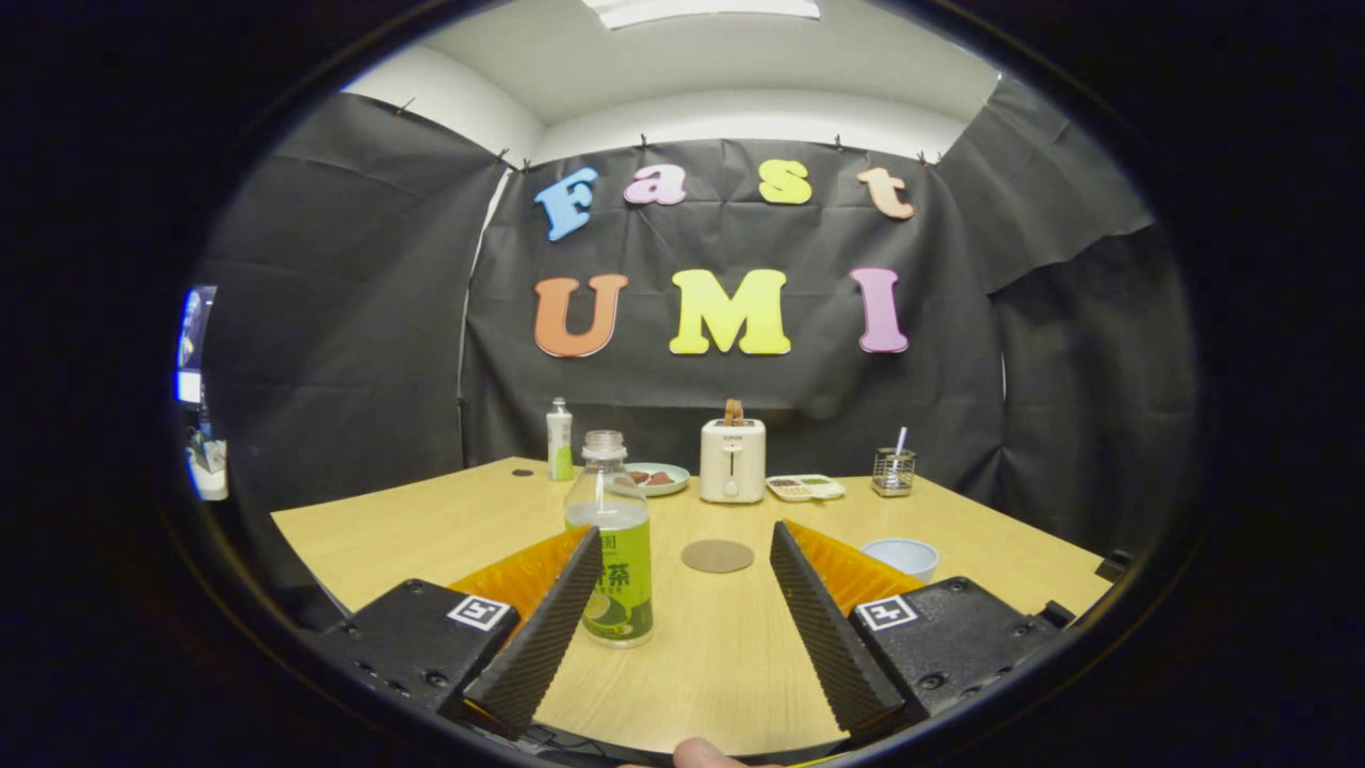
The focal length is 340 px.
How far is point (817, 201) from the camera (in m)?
0.935
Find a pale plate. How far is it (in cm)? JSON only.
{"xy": [677, 482], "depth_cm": 70.3}
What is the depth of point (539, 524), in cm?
45.3
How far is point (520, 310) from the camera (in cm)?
101.7
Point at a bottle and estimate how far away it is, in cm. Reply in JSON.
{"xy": [611, 539], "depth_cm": 19.3}
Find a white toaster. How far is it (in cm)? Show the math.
Location: (733, 460)
Edges: (700, 460), (765, 460)
Size in the image = 765 - 700 = 65 px
Actual size ≈ 12.3 cm
Distance = focal length * actual size / size in the image = 340 * 12.3 / 65 = 64.3 cm
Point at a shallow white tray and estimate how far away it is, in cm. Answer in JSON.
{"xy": [805, 488], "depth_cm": 66.9}
